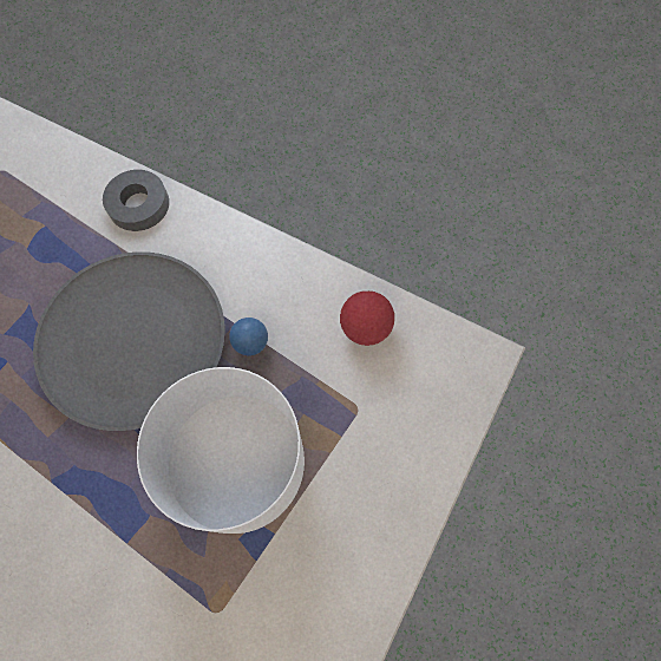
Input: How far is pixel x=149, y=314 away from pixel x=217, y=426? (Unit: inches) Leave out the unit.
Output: 6
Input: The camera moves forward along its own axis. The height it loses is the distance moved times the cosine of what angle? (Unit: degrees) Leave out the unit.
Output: 21
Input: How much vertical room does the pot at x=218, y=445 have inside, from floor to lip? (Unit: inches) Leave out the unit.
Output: 4
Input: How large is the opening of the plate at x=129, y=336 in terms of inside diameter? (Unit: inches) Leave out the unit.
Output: 8
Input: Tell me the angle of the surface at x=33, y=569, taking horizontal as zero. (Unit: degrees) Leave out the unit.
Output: 0
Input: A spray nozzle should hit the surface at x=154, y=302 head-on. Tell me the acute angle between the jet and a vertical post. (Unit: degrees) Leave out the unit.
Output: 0
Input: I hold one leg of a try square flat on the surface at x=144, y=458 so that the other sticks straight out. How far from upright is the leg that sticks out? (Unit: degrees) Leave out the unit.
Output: 89
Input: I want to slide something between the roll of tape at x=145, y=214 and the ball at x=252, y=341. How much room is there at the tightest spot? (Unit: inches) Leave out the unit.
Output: 7
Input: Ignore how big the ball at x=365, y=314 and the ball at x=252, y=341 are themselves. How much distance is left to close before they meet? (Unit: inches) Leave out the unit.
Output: 3
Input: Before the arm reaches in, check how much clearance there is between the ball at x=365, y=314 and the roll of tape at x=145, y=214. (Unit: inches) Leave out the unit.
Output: 10
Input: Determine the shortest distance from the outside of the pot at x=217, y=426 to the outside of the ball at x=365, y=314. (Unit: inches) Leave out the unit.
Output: 4
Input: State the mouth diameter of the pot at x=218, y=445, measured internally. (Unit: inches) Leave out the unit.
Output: 5
